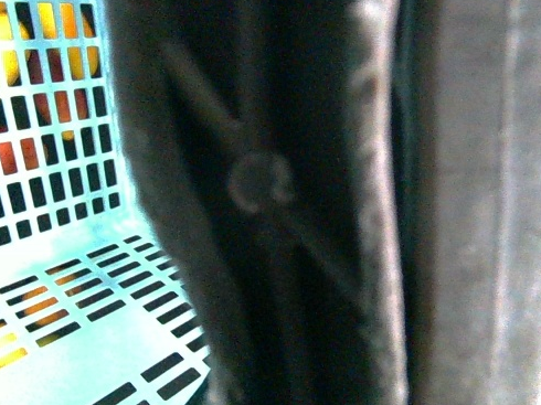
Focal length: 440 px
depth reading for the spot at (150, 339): 9.6 inches.
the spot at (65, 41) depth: 10.8 inches.
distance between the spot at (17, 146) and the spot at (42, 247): 2.8 inches.
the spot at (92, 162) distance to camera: 12.2 inches.
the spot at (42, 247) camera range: 11.8 inches.
